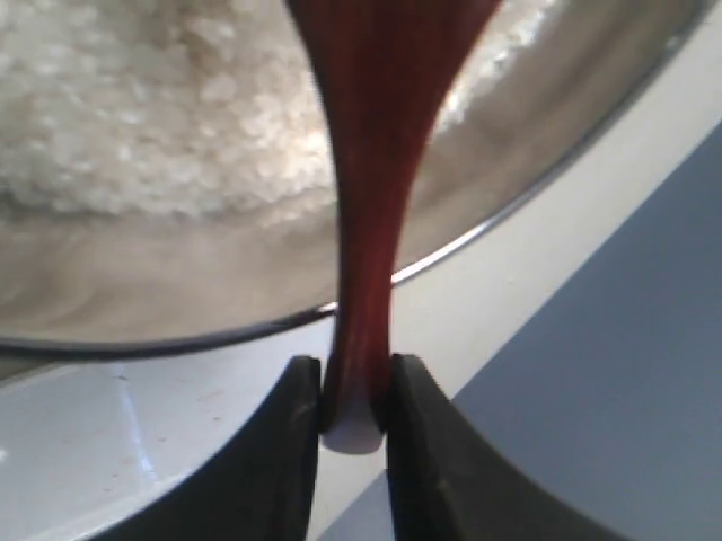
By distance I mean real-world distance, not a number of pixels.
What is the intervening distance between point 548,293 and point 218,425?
0.757ft

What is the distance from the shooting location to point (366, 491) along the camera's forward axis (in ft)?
2.01

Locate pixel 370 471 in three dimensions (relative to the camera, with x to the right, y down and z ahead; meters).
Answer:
(0.010, 0.211, 0.526)

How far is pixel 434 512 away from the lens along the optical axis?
0.214 feet

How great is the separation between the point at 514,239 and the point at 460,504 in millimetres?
229

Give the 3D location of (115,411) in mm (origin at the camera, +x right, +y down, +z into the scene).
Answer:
(-94, 64, 217)

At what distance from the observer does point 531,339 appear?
439mm

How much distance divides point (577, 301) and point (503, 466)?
0.36 m

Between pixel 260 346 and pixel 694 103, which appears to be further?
pixel 694 103

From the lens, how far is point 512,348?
44.6 cm

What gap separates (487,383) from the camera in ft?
1.56

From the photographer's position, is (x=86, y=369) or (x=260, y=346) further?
(x=260, y=346)

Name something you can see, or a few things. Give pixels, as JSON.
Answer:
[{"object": "rice", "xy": [148, 125]}, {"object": "spoon", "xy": [378, 169]}]

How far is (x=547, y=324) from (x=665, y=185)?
0.468 ft

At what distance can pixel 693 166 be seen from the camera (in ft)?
1.05

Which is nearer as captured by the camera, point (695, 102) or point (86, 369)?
point (86, 369)

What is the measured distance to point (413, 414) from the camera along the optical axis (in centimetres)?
9.1

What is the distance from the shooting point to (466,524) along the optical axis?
6.2 centimetres
